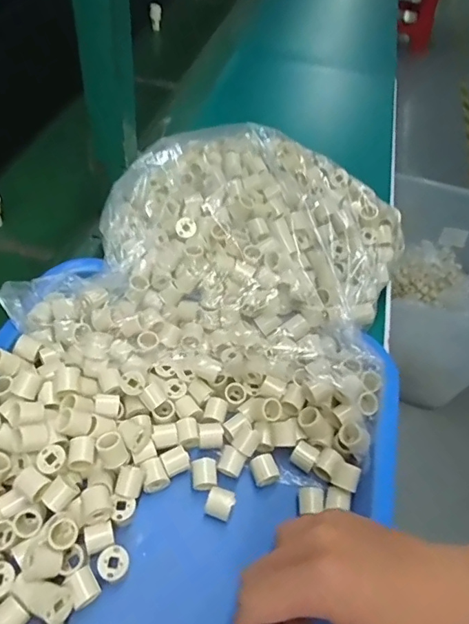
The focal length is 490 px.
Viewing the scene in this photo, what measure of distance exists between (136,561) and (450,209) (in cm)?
126.7

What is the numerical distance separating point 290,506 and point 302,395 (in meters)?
0.09

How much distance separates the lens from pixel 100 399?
38.1 cm

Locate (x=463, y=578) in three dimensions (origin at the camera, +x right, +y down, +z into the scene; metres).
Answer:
(0.128, 0.149, 0.282)

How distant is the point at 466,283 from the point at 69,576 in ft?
3.68

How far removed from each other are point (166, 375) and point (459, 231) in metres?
1.20

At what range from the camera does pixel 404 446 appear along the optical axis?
2.01m

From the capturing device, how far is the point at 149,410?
0.40 metres

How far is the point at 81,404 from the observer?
382mm

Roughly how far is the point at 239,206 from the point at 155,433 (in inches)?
9.11

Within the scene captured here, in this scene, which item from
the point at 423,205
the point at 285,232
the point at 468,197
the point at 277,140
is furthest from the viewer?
the point at 423,205

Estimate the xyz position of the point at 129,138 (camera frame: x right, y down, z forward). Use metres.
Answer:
(-0.110, -0.180, 0.495)

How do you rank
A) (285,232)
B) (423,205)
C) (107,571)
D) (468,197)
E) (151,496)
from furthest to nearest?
(423,205) → (468,197) → (285,232) → (151,496) → (107,571)

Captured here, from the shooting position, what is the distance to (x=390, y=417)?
1.299ft

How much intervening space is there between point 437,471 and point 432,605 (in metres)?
1.93

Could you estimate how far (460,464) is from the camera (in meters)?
1.94

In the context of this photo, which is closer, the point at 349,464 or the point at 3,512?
the point at 3,512

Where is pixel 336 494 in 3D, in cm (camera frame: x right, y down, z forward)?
(7.9, 14.1, 38.6)

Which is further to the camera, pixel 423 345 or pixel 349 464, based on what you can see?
pixel 423 345

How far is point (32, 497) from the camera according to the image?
342mm

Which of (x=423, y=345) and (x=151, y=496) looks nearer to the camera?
(x=151, y=496)

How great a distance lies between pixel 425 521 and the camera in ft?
6.72

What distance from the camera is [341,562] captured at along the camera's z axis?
0.856 feet
